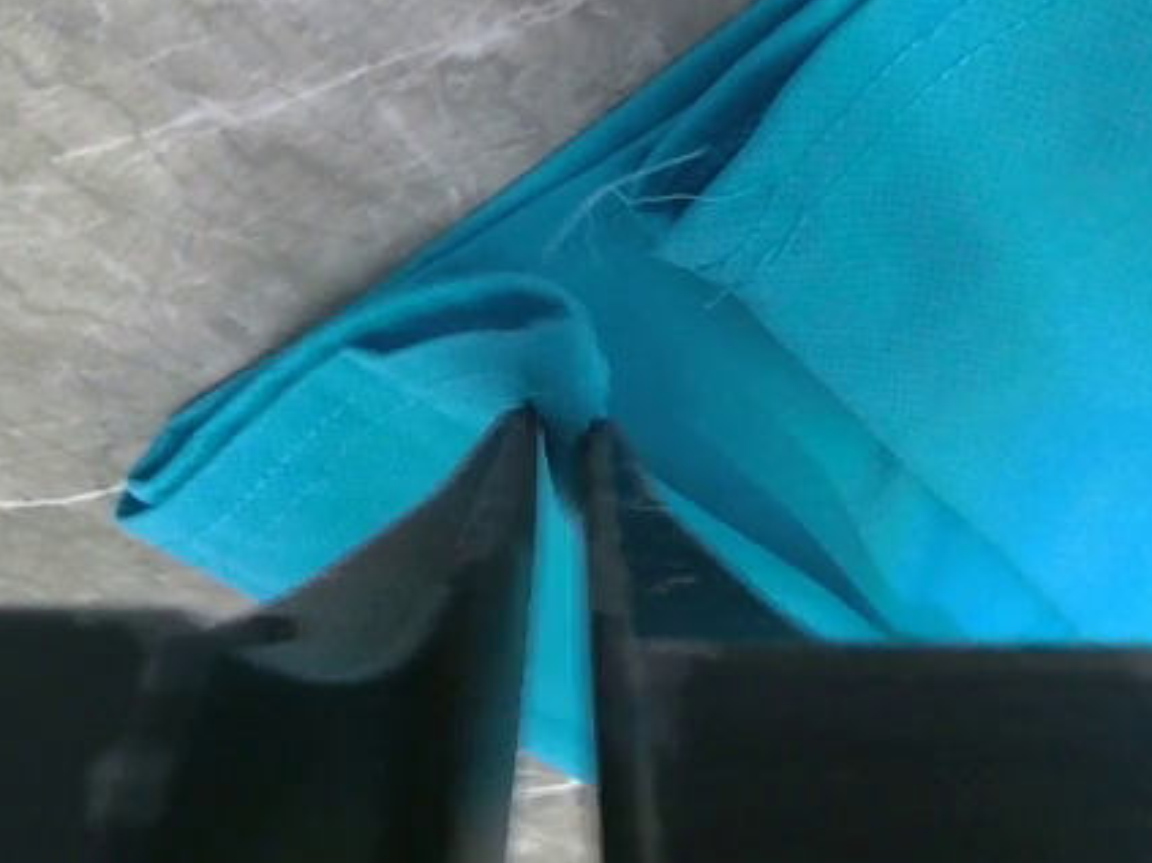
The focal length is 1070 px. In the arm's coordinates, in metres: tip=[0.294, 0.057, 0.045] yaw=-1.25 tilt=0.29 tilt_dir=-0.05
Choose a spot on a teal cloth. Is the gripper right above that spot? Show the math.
Teal cloth: at (1022, 289)
Where the gripper would land: (550, 330)
Error right in the picture ≈ 0.079 m
Error up in the picture ≈ 0.002 m
Picture right, in the arm's axes = (cos(yaw), sin(yaw)) = (cos(-1.25), sin(-1.25)) = (0.315, -0.949)
Picture up, in the arm's axes = (-sin(yaw), cos(yaw)) = (0.949, 0.315)
Move = error right × picture right + error up × picture up = 0.079 × (0.315, -0.949) + 0.002 × (0.949, 0.315) = (0.027, -0.074) m
Goal = tip + move = (0.294, 0.057) + (0.027, -0.074) = (0.321, -0.017) m
Distance to move = √(0.027² + (-0.074)²) = 0.079 m
Lined up (within 0.02 m)? 0.079 ≥ 0.02, so no
